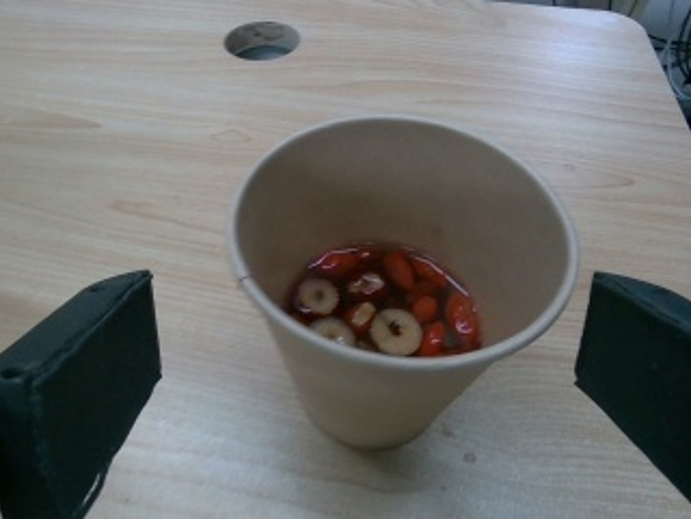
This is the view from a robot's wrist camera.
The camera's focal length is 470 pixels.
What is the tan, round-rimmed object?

A paper cup

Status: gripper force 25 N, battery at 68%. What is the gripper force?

25 N

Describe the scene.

A tan paper cup stands on a light wood-grain table, partly filled with dark liquid holding red berries and pale rings. Two dark gripper fingers reach in from the left and right edges. Behind the cup there is a round hole in the tabletop, and some cables are visible in the top right corner.

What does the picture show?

A robot gripper's two dark fingers are on either side of a paper cup of liquid with red berries and pale ring-shaped pieces on a wooden-looking table.

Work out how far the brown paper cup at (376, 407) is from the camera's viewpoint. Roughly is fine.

Approx. 11 centimetres.

